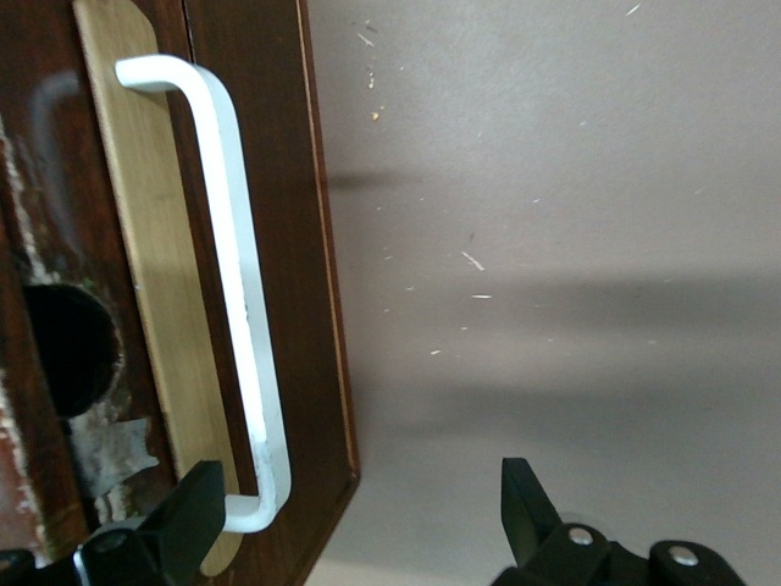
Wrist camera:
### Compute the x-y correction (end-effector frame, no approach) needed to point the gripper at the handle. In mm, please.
left: 61 mm, up: 130 mm

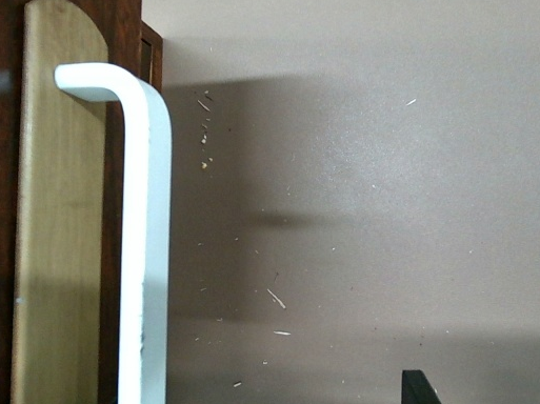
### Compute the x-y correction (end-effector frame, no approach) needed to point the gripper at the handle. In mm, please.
left: 53 mm, up: 108 mm

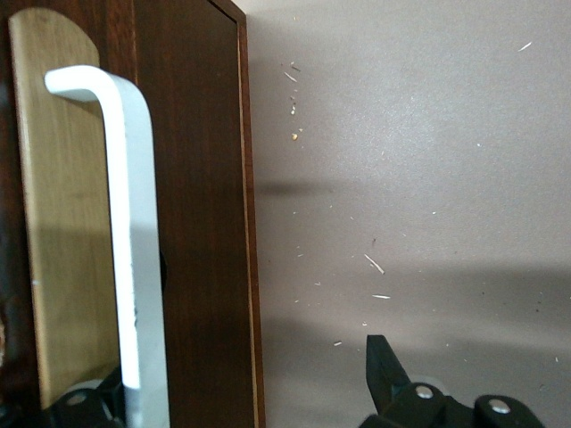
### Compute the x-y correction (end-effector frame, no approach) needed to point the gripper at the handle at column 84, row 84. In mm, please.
left: 54 mm, up: 109 mm

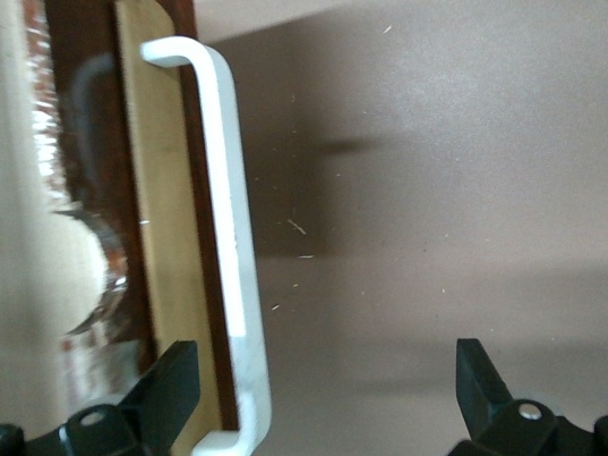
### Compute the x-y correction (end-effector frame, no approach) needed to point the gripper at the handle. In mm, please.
left: 62 mm, up: 113 mm

